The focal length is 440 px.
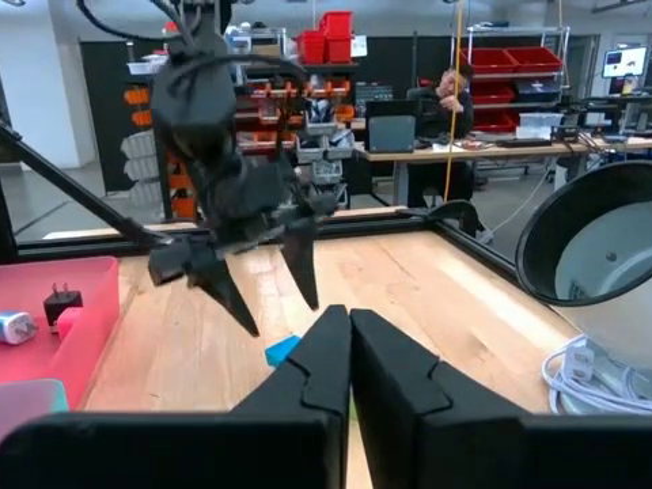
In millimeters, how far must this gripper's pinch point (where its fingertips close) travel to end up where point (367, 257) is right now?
571

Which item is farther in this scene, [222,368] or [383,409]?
[222,368]

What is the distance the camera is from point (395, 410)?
67 millimetres

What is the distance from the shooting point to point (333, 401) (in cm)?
6.1

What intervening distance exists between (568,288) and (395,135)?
2008 millimetres

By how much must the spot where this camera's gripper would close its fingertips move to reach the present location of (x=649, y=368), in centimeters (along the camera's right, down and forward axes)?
(20.5, 6.1, 18.3)

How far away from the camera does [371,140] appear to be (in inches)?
88.95

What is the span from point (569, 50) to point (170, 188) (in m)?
4.461

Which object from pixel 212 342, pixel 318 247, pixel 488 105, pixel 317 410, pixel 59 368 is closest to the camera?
pixel 317 410

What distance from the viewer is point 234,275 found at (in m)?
0.628

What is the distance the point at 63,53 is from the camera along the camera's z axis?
13.723ft

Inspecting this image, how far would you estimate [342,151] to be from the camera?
2.244 meters

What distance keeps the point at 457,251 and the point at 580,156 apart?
246.1 centimetres

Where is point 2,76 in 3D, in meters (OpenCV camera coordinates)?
(-3.190, -1.654, 4.132)

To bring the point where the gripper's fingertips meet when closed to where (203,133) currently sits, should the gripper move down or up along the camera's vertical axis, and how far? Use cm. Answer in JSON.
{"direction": "up", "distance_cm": 10.3}

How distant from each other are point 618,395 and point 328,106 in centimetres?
207.1

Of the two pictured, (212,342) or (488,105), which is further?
(488,105)

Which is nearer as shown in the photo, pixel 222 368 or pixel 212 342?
pixel 222 368

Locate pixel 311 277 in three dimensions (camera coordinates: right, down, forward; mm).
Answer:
(-13, 31, 404)

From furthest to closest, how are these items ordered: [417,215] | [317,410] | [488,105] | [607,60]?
[607,60]
[488,105]
[417,215]
[317,410]

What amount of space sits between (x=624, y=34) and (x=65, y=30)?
568.6 cm

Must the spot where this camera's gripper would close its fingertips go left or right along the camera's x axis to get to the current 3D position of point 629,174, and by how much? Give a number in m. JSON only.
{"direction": "right", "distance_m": 0.195}

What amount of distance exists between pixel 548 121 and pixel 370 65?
2277 millimetres

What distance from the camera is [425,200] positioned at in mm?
2607

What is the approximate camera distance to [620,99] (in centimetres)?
440.2

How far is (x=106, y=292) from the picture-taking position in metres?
0.458

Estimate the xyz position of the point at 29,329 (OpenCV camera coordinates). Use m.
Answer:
(-0.320, 0.092, 0.454)
